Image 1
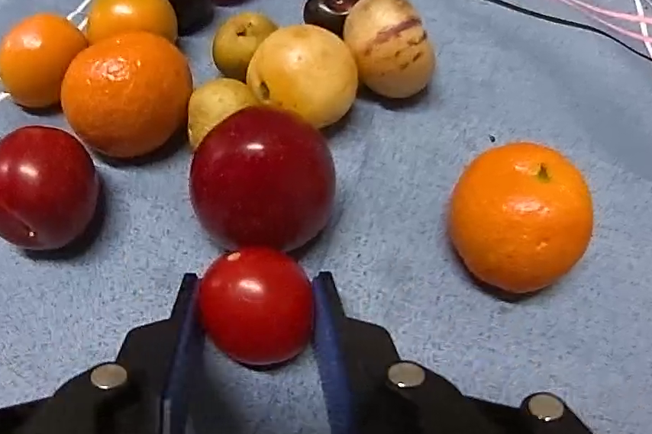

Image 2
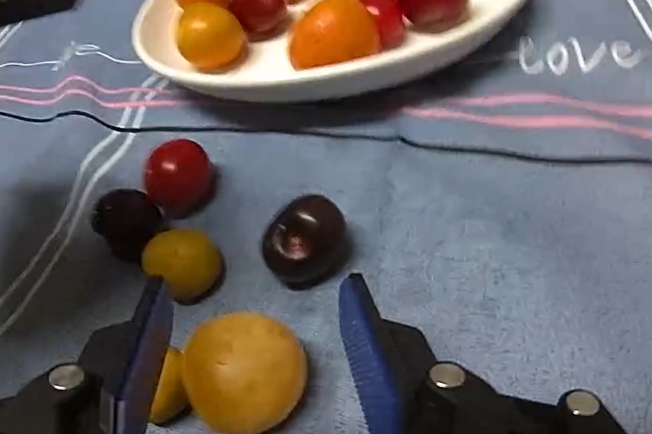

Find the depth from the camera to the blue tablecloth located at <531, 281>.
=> The camera is 12.9 cm from the blue tablecloth located at <531, 281>.
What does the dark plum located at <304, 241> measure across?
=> It measures about 3.0 cm.
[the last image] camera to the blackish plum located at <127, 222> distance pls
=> About 18.3 cm.
